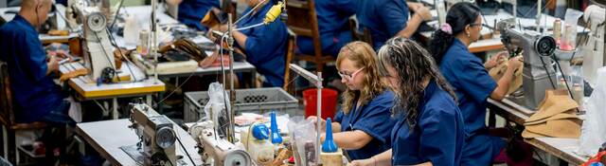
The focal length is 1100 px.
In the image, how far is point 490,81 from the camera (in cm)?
519

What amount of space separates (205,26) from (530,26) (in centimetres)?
209

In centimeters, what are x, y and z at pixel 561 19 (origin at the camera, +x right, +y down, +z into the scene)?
(138, -34, 588)

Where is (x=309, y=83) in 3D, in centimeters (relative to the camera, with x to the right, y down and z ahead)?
(4, 1, 762)

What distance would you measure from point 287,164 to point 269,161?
70 millimetres

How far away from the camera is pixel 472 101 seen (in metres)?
5.25

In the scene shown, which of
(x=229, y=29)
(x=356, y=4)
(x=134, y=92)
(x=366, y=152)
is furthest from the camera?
(x=356, y=4)

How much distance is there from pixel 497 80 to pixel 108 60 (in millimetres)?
1982

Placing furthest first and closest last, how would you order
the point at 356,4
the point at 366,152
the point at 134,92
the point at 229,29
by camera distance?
1. the point at 356,4
2. the point at 134,92
3. the point at 366,152
4. the point at 229,29

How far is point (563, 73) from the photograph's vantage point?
17.0 feet

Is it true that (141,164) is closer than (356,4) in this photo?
Yes

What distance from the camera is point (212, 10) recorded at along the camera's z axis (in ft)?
21.4

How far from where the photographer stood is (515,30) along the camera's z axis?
17.3 ft

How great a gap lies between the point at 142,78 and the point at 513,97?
1.94 meters

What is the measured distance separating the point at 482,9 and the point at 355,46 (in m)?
2.76

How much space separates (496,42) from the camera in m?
6.67

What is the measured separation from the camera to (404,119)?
3.98m

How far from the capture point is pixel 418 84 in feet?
12.7

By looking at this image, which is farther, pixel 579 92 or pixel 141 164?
pixel 579 92

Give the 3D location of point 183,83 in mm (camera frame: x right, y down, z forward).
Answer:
(-642, 0, 5898)

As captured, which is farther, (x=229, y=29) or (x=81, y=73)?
(x=81, y=73)

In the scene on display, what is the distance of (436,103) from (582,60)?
182 cm

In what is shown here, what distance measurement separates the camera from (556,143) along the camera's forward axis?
4.71 meters
